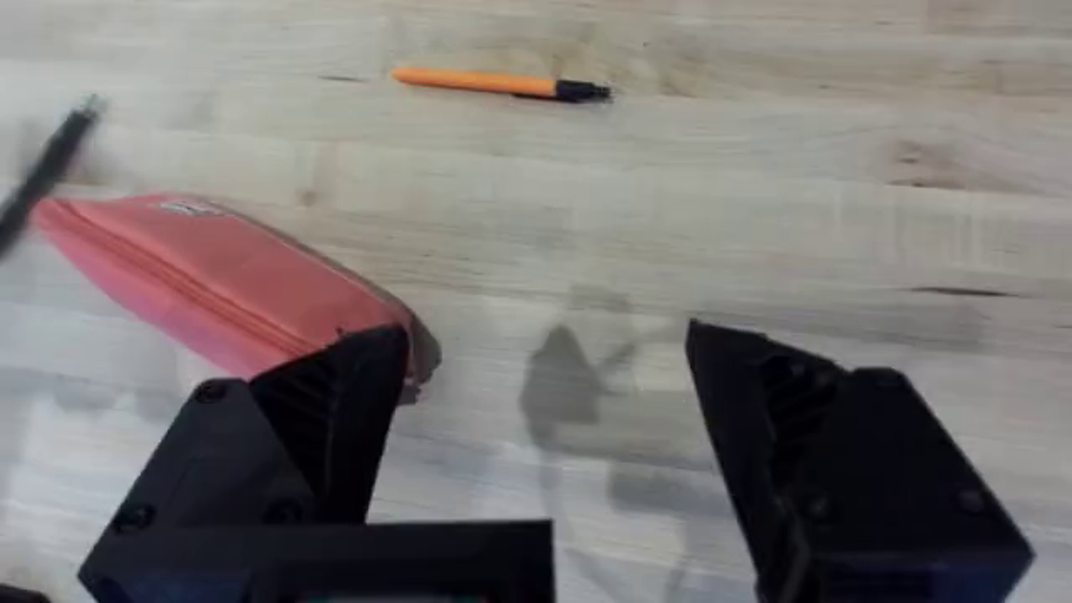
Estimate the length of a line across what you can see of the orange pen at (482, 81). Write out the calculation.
Actual size ≈ 14.6 cm
Edges: (392, 72), (609, 95)
Size in the image = √((609 − 392)² + (95 − 72)²) = 218 px
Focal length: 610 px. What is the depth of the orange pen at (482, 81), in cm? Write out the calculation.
Distance = focal length × actual size ÷ size in the image = 610 × 14.6 ÷ 218 = 40.9 cm
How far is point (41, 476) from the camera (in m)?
0.434
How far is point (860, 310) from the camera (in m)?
0.353
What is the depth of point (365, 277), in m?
0.405
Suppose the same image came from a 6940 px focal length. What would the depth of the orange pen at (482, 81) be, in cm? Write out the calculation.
Distance = focal length × actual size ÷ size in the image = 6940 × 14.6 ÷ 218 = 464.8 cm
